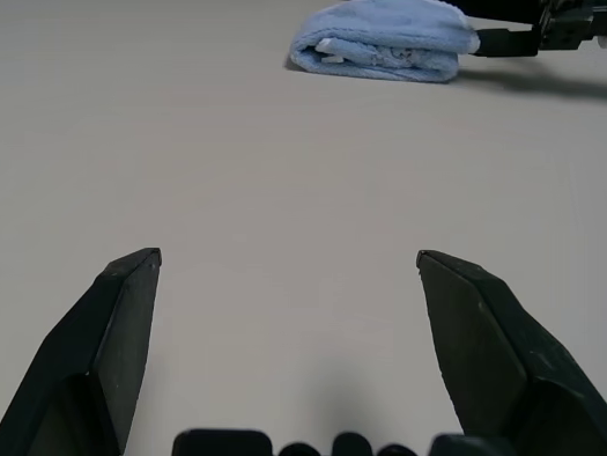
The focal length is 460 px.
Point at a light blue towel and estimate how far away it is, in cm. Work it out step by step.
Location: (383, 36)
Endpoints: (300, 30), (478, 43)
Span in pixels = sqrt((478 - 300)^2 + (43 - 30)^2) = 178 px
Actual span ≈ 16.8 cm
Distance = focal length * actual span / span in pixels = 460 * 16.8 / 178 = 43.4 cm
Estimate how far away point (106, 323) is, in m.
0.082
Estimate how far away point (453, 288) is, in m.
0.098
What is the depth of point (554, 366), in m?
0.070
